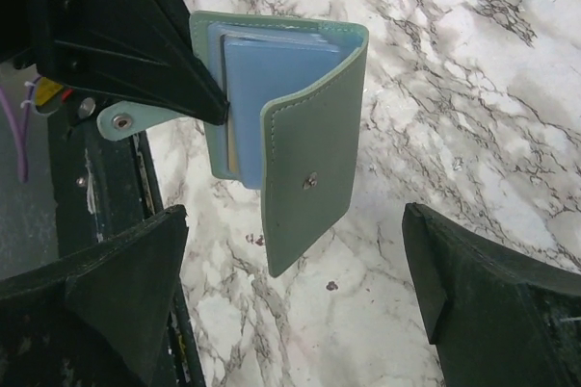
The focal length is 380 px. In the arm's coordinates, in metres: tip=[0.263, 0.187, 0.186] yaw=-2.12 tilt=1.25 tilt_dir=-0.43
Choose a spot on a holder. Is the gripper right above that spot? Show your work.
Holder: pixel (289, 114)
Spot straight below the gripper: (381, 259)
Error right in the picture ≈ 0.011 m (measured in the arm's xy plane; from this camera angle, the point appears left of the landing spot)
Error up in the picture ≈ 0.027 m
Picture right, in the arm's axes = (cos(yaw), sin(yaw)) = (cos(-2.12), sin(-2.12)) = (-0.522, -0.853)
Picture up, in the arm's axes = (-sin(yaw), cos(yaw)) = (0.853, -0.522)
Move = error right × picture right + error up × picture up = 0.011 × (-0.522, -0.853) + 0.027 × (0.853, -0.522) = (0.017, -0.023) m
New position = tip + move = (0.263, 0.187) + (0.017, -0.023) = (0.280, 0.164) m
Length of the move = √(0.017² + (-0.023)²) = 0.029 m
Lined up (within 0.02 m)? 0.029 ≥ 0.02, so no
